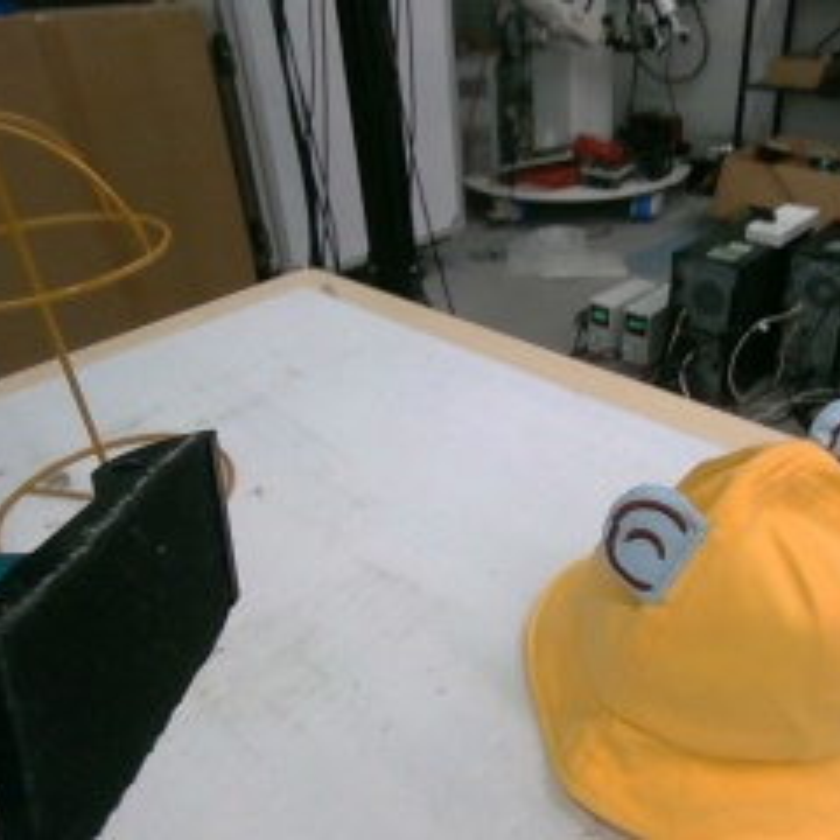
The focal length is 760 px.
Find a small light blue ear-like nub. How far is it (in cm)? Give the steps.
Pixel: (652, 537)
Opposite edges: (621, 578), (678, 493)
Apparent size = sqrt((678 - 621)^2 + (578 - 493)^2) = 102 px
Real size: about 4.1 cm
Depth = focal length * real size / apparent size = 760 * 4.1 / 102 = 30.5 cm
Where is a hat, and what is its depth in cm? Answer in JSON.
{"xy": [757, 680], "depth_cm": 28.5}
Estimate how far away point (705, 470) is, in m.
0.356
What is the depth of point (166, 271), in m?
2.069
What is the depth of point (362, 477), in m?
0.539
